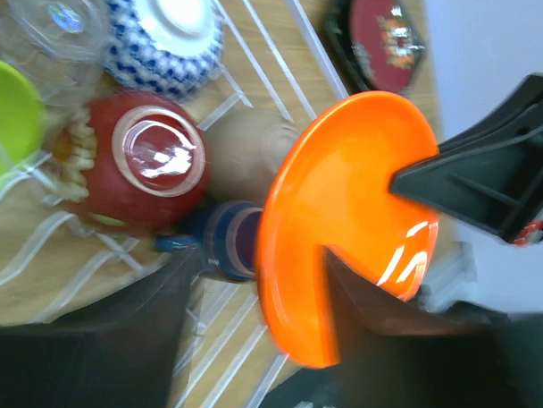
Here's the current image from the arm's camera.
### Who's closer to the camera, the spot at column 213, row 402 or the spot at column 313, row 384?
the spot at column 213, row 402

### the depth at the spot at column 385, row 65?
51 cm

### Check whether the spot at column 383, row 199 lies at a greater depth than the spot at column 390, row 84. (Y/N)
N

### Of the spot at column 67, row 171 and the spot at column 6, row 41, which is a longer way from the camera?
the spot at column 67, row 171

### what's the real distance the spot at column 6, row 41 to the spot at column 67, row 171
8 cm

